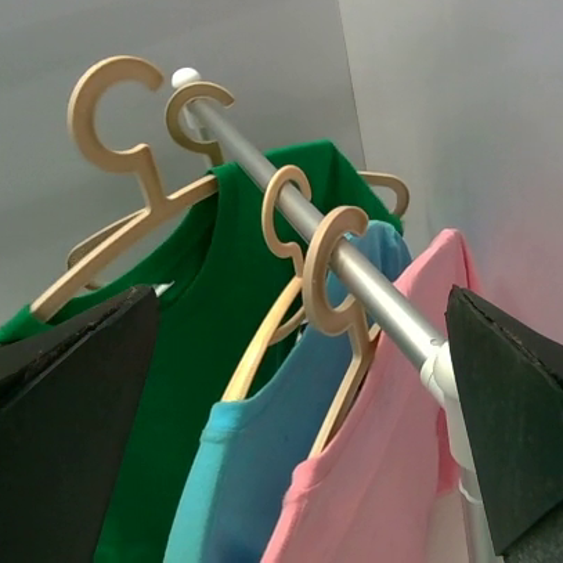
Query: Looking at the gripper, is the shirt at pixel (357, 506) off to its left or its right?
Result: right
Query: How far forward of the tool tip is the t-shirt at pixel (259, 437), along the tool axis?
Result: Around 39 mm forward.
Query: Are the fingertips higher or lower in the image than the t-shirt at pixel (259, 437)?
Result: The fingertips are higher in the image.
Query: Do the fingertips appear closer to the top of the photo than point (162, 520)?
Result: Yes.
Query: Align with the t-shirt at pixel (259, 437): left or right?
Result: The t-shirt at pixel (259, 437)? left.
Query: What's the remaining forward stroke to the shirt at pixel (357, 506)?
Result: Around 9 mm to go.
